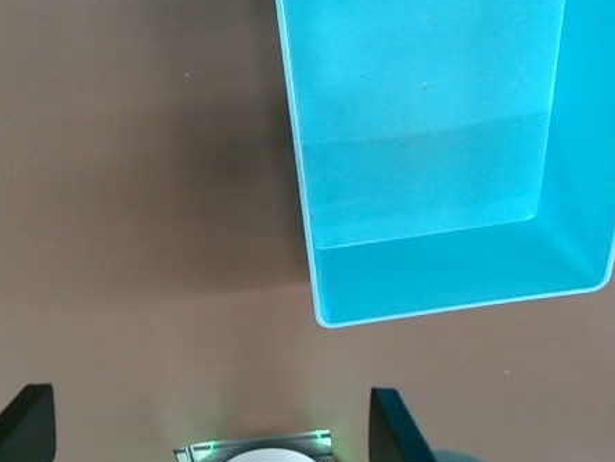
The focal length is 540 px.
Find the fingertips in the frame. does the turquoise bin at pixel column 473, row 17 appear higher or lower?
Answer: higher
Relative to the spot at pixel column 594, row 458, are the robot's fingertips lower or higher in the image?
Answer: higher
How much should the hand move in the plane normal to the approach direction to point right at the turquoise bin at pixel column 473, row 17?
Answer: right by 188 millimetres, up by 178 millimetres
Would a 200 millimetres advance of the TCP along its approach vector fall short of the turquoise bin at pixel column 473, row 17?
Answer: yes
